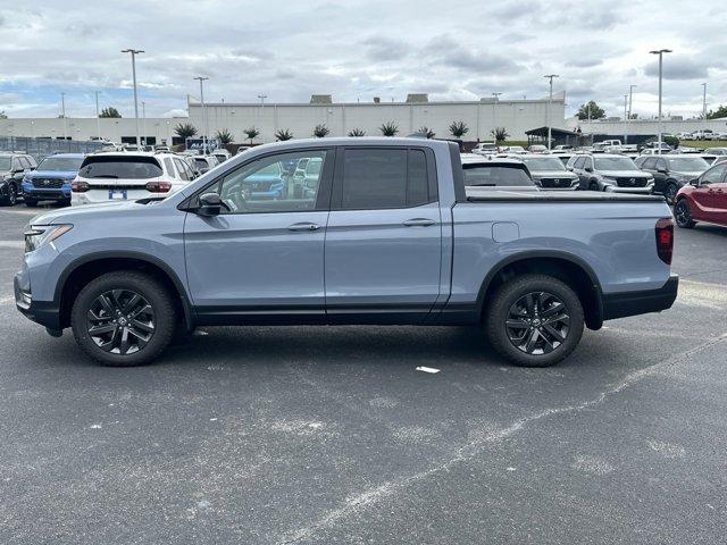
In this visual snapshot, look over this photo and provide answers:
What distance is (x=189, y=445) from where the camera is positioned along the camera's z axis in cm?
443

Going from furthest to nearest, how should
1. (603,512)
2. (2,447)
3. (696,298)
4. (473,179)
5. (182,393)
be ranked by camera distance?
(473,179) > (696,298) > (182,393) > (2,447) > (603,512)

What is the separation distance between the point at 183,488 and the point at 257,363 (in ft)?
7.60

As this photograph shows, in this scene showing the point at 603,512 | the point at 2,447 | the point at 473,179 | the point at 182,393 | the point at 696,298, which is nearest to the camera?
the point at 603,512

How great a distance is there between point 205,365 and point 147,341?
520 mm

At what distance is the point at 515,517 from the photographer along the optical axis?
3588mm

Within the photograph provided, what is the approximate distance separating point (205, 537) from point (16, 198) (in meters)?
22.5

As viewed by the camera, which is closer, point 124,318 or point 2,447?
point 2,447

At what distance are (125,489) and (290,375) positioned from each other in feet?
6.94

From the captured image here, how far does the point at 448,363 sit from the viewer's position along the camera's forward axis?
6.18m

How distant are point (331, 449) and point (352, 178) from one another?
2.40 meters

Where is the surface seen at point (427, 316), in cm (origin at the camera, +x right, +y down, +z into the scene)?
(52, 36, 591)

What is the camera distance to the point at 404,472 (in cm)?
405

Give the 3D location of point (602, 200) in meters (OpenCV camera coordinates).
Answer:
(2.00, -0.60, 6.04)

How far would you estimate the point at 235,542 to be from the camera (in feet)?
11.0

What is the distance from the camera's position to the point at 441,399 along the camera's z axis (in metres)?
5.28

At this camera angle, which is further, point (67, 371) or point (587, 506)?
point (67, 371)

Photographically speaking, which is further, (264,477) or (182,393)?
(182,393)

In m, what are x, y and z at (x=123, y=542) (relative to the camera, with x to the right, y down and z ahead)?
(-1.11, 1.25, 3.34)

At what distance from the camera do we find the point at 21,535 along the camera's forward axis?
3.40 metres

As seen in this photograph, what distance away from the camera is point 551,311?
6004mm

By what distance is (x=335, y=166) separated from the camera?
19.4ft

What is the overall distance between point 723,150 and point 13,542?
169 ft
